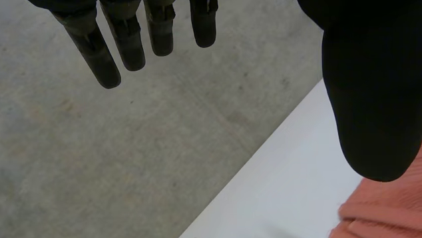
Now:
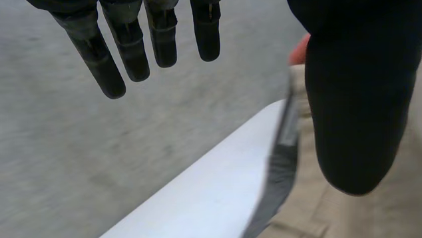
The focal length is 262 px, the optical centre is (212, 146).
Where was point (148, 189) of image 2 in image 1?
[275, 120]
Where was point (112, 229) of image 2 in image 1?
[253, 156]
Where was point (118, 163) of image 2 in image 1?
[245, 102]
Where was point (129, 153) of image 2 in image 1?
[252, 91]
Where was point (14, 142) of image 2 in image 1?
[169, 98]
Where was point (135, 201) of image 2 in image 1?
[266, 131]
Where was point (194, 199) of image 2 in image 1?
[326, 112]
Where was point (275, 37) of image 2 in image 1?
out of view
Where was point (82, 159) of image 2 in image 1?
[218, 103]
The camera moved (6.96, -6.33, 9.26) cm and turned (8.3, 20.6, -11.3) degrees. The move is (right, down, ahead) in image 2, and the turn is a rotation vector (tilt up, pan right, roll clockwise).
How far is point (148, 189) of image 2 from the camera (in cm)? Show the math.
Same point in image 1: (275, 120)
Lens distortion: small
With the camera's turn undone = (275, 120) rotated by (-8.3, -20.6, 11.3) degrees = (180, 162)
Shift in x = 180 − 148 = 32 px
Pixels from centre = 180 − 212 = -32 px
Depth = (focal length × move right − pixels from centre × move ahead) / shift = (262 × 6.96 − (-32) × 9.26) / 32 = (1823.52 − (-296.32)) / 32 = 2119.84 / 32 = 66.2 cm
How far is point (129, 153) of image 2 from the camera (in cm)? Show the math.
Same point in image 1: (252, 91)
Lens distortion: small
With the camera's turn undone = (252, 91) rotated by (-8.3, -20.6, 11.3) degrees = (164, 129)
Shift in x = 164 − 129 = 35 px
Pixels from centre = 164 − 212 = -48 px
Depth = (focal length × move right − pixels from centre × move ahead) / shift = (262 × 6.96 − (-48) × 9.26) / 35 = (1823.52 − (-444.48)) / 35 = 2268 / 35 = 64.8 cm
